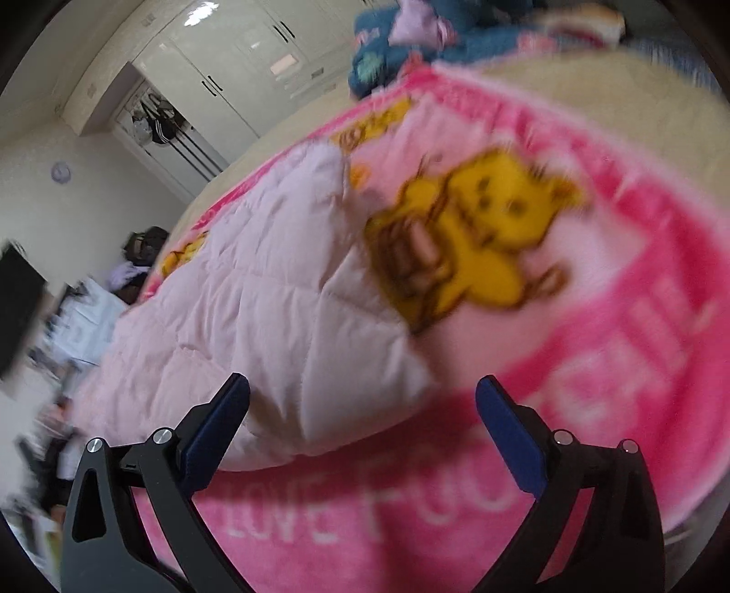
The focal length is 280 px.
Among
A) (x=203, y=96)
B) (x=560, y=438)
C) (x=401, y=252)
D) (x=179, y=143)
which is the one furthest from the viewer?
(x=179, y=143)

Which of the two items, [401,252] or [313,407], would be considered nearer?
[313,407]

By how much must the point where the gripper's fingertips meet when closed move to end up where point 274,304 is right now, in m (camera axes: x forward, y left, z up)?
(0.011, 0.047, 0.034)

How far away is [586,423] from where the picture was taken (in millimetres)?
95

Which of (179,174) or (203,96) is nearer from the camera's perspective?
(203,96)

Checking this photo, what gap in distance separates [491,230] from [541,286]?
0.064m

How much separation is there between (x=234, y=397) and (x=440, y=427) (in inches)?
4.19

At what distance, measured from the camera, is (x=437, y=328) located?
174 mm

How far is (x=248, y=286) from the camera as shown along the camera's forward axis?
0.521 feet

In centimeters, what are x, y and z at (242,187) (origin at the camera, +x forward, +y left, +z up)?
(69.6, 34.2, 31.7)

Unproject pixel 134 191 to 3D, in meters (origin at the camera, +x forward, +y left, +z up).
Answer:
(2.119, 2.495, 1.182)

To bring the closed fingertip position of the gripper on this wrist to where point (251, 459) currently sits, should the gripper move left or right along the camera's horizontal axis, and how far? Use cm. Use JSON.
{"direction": "left", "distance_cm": 6.3}

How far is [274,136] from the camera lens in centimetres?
116.4

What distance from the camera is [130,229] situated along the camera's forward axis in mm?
1948

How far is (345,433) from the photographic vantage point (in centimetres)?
11.9

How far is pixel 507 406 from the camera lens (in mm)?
83

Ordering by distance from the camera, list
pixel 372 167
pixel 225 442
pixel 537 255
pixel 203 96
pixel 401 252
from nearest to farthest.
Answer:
pixel 225 442 < pixel 537 255 < pixel 401 252 < pixel 372 167 < pixel 203 96

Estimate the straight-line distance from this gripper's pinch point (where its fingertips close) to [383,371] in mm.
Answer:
18

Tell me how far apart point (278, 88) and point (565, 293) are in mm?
2716

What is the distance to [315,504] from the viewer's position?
0.147 metres

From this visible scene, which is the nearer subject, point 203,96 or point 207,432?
point 207,432

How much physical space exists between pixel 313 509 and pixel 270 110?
2.770 metres

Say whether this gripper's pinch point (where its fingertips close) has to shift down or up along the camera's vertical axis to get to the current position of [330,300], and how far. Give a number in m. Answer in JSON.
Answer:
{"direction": "up", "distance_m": 0.036}

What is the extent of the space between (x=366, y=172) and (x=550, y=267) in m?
0.276

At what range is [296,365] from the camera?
12.2cm

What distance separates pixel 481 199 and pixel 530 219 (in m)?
0.051

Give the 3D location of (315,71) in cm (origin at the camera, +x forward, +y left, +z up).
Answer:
(185.1, 42.3, 202.9)
